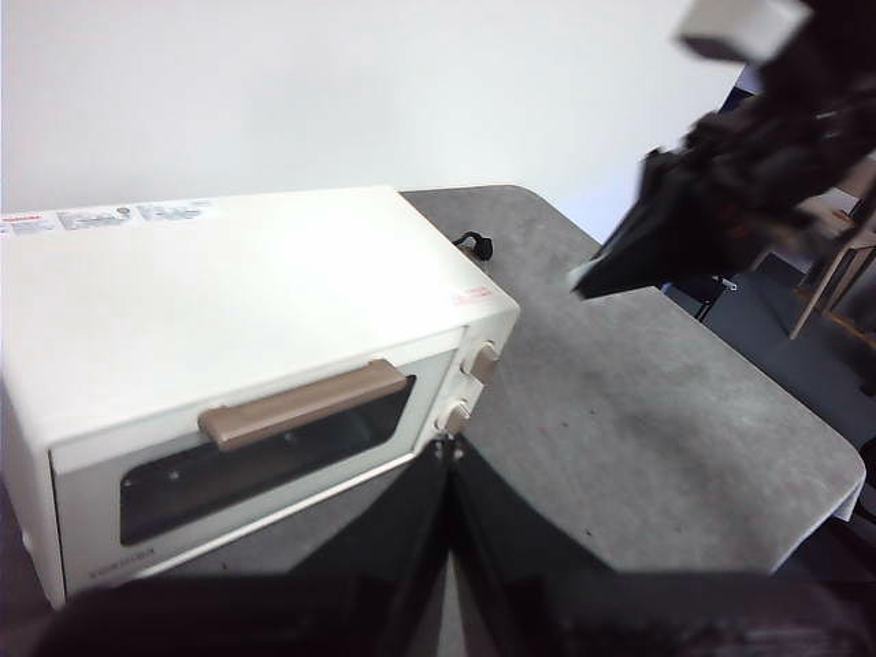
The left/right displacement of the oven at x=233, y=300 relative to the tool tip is 143 millimetres left.
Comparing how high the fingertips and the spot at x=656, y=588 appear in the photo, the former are higher.
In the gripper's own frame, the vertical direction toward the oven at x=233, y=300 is down.
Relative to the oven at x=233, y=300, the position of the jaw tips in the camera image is lower.
